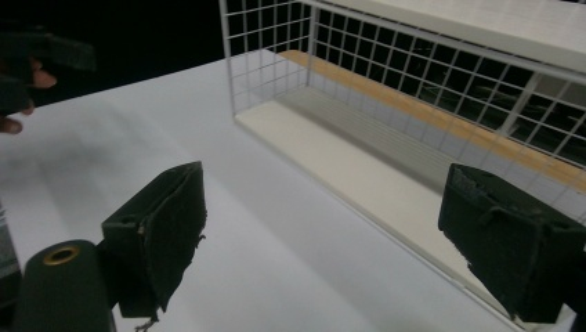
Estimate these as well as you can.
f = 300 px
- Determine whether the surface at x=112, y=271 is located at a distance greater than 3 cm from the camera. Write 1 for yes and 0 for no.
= 1
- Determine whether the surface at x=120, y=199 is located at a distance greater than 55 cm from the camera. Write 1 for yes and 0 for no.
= 0
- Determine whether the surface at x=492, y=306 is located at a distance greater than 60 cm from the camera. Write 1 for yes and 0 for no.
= 0
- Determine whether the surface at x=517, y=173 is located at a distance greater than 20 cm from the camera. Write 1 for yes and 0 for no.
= 1
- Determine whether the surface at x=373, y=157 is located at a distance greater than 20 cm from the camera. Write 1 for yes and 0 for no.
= 1
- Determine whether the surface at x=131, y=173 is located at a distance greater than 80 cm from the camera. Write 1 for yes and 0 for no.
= 0
